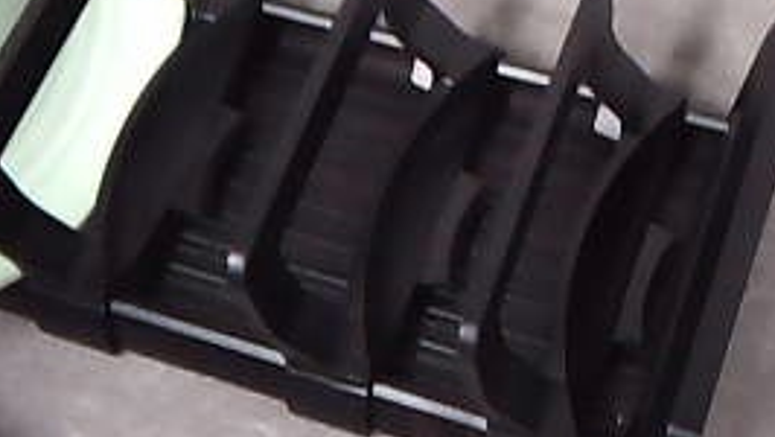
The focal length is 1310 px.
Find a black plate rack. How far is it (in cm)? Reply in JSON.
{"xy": [438, 246], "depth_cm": 35.6}
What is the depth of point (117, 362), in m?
0.37
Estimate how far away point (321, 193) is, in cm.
36.8
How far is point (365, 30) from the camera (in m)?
0.33
